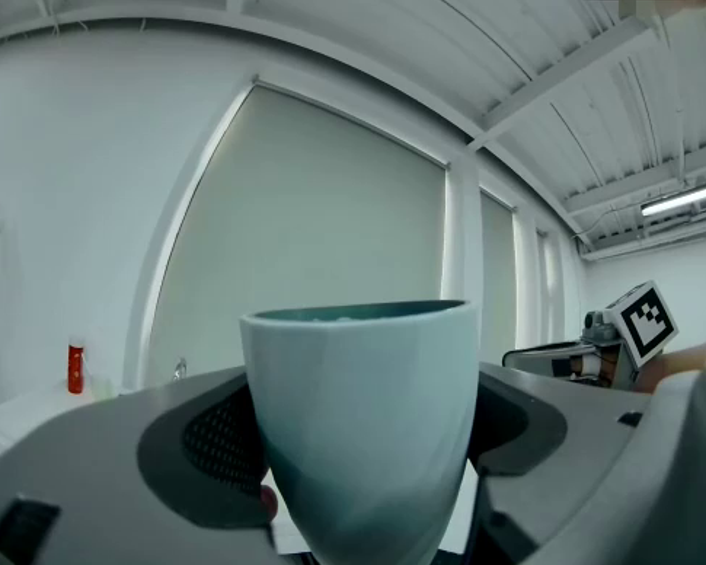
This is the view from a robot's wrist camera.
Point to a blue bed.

blue bed not found

Guess how far pixel (523, 192) is from the lens. Answer in inches. Number only.

67

Locate a pale teal cup with one point.

(367, 430)

